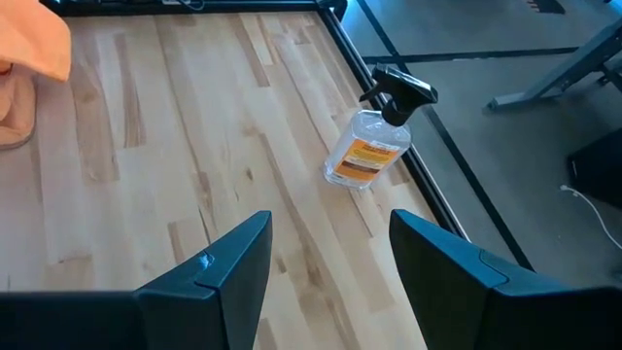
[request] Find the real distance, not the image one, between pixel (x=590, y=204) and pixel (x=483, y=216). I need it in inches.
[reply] Somewhere around 34.1 in.
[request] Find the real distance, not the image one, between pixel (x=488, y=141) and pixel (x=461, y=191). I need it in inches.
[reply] Somewhere around 19.6 in.
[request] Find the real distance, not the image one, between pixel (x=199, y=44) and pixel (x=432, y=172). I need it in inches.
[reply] Somewhere around 57.7 in.
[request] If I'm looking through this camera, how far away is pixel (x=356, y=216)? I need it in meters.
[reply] That's 0.501 m.
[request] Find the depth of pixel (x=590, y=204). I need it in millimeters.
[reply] 1954 mm from the camera.
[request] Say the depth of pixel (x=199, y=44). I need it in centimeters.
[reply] 59.1 cm, roughly.
